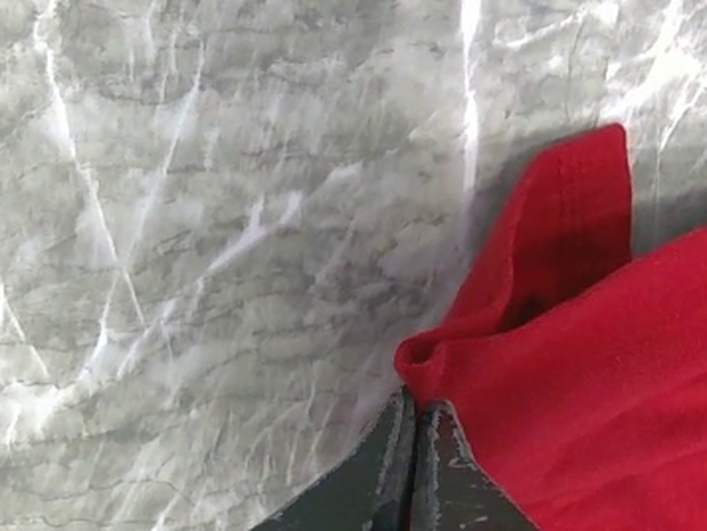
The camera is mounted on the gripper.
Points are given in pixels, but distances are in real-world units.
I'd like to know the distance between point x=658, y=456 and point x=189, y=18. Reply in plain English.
That's roughly 0.180m.
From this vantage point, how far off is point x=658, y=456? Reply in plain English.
0.229m from the camera.
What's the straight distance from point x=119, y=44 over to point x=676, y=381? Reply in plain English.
0.166m or so.
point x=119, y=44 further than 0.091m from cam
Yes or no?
yes
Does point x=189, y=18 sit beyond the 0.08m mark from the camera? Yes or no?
yes
